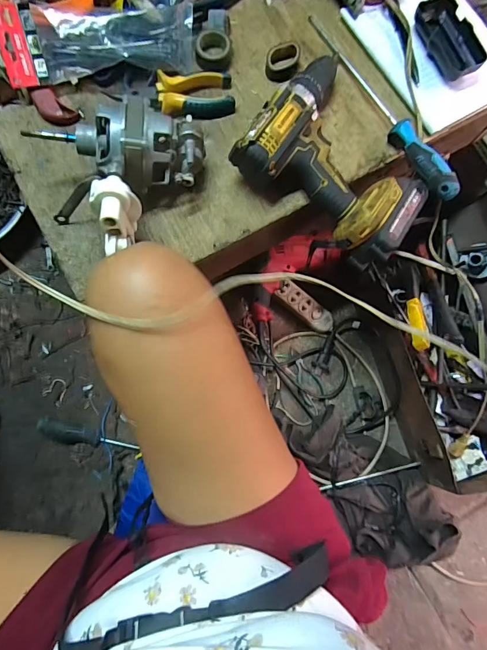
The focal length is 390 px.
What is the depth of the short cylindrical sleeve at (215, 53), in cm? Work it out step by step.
Edges: (213, 29), (213, 71)
Physical size: about 5.3 cm
Apparent size = 71 - 29 = 42 px
Depth = focal length * physical size / apparent size = 390 * 5.3 / 42 = 49.2 cm
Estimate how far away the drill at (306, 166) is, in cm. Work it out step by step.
Edges: (271, 97), (402, 241)
Physical size: about 22.8 cm
Apparent size = sqrt((402 - 271)^2 + (241 - 97)^2) = 195 px
Depth = focal length * physical size / apparent size = 390 * 22.8 / 195 = 45.6 cm
